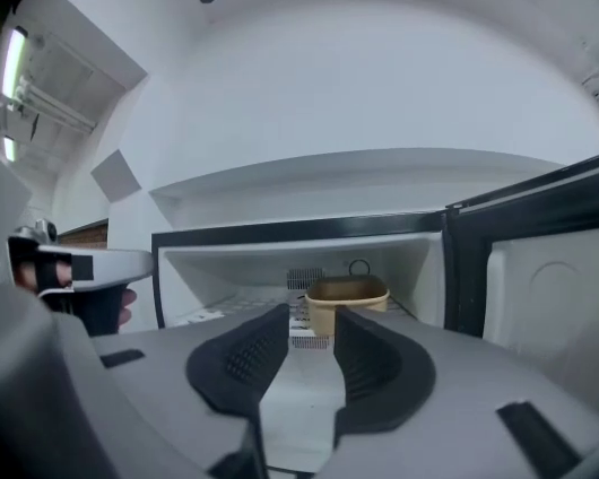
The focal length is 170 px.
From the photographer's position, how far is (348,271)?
0.359m

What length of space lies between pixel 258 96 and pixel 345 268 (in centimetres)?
67.6

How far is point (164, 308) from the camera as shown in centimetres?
21.8

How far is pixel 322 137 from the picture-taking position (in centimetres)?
45.8

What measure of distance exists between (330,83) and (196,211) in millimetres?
780

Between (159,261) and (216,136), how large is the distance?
0.538m

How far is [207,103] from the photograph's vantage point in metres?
0.576

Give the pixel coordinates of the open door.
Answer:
(563, 281)

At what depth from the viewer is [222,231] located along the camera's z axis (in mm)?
203

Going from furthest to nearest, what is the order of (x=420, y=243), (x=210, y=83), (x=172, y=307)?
(x=210, y=83) → (x=172, y=307) → (x=420, y=243)

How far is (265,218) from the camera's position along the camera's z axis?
26.27 inches

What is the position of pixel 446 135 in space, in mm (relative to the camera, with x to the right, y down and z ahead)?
(463, -328, 368)

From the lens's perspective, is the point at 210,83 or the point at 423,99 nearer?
the point at 423,99

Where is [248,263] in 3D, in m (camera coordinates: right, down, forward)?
(-0.125, 0.060, 0.410)

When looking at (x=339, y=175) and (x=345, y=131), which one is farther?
(x=339, y=175)

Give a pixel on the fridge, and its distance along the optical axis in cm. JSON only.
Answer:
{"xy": [225, 281], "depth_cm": 36.9}

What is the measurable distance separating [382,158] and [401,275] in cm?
40.9

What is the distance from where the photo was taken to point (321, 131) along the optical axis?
0.460 m

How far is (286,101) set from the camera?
49.2cm

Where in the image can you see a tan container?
(347, 302)
